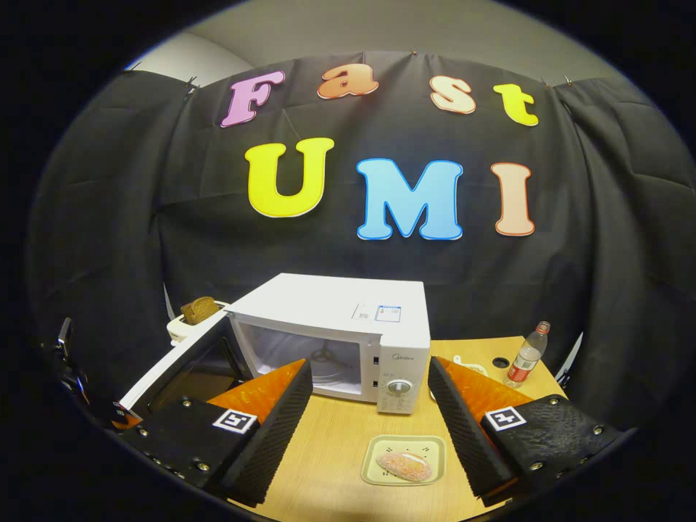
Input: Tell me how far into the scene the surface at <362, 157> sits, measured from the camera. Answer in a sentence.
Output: It's 27.2 inches away.
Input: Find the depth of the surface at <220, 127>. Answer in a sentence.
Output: It's about 27.1 inches away.
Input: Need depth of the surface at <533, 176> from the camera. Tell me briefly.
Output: About 23.3 inches.
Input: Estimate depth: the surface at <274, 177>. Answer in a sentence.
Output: I'd estimate 28.8 inches.
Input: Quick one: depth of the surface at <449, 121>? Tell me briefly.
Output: About 24.3 inches from the camera.
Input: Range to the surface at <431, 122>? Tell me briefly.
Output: 24.8 inches or so.
